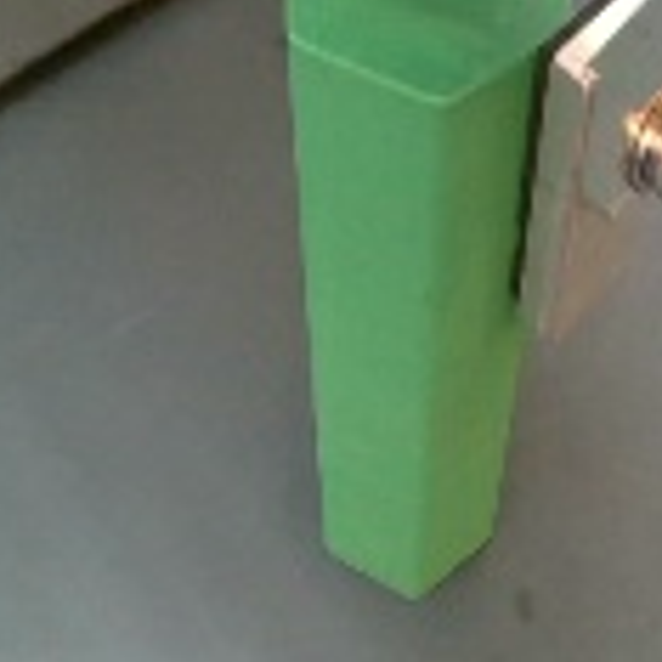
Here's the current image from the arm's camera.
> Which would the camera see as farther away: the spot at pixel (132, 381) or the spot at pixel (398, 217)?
The spot at pixel (132, 381).
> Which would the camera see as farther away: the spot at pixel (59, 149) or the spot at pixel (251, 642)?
The spot at pixel (59, 149).
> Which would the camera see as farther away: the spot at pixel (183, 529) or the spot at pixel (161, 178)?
The spot at pixel (161, 178).
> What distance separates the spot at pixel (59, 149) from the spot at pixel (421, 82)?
Roughly 0.161 m.
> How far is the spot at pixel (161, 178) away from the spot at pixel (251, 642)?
Roughly 0.104 m.
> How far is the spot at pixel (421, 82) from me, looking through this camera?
Roughly 0.113 m.
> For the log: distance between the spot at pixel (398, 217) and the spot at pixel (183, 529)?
Roughly 0.090 m.
